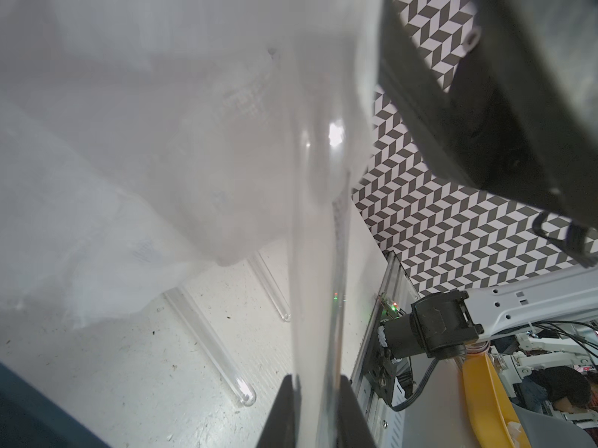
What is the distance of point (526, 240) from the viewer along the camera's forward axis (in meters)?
0.58

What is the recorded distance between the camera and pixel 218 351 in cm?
21.5

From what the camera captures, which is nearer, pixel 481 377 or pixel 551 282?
pixel 551 282

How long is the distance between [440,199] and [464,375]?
425 mm

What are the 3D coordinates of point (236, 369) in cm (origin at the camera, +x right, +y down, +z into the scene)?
(-5.6, 12.3, 21.8)

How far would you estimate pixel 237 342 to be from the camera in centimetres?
23.3

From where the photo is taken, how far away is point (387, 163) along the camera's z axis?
2.161ft

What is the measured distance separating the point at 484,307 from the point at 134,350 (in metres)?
0.39

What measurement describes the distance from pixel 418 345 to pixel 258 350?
256mm

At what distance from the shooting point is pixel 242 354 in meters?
0.23

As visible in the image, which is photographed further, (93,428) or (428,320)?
(428,320)

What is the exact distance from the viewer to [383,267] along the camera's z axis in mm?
618

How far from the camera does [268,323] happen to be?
27.1 cm

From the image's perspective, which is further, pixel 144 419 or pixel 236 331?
pixel 236 331

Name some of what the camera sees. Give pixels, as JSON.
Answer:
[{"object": "tissue", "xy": [117, 174]}, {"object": "clear test tube", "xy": [315, 310]}]

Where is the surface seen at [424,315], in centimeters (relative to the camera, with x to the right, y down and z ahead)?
(18.8, 12.8, 36.8)

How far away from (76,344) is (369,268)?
50.0cm

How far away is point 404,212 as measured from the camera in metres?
0.68
